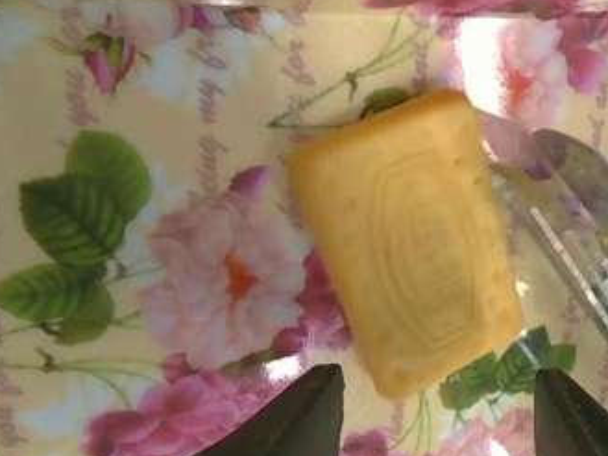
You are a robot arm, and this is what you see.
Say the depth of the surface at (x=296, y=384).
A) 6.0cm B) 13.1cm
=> B) 13.1cm
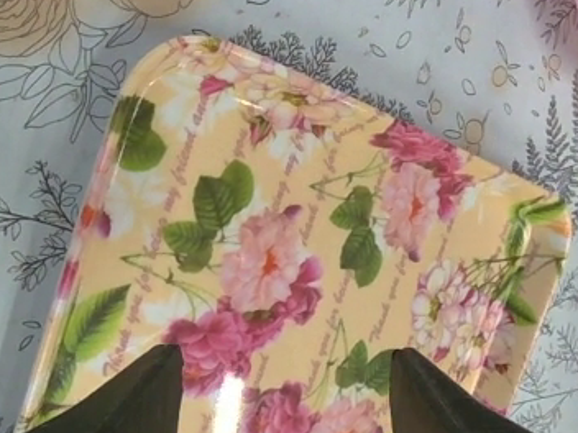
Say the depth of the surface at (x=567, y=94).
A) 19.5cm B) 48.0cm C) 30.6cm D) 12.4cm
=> C) 30.6cm
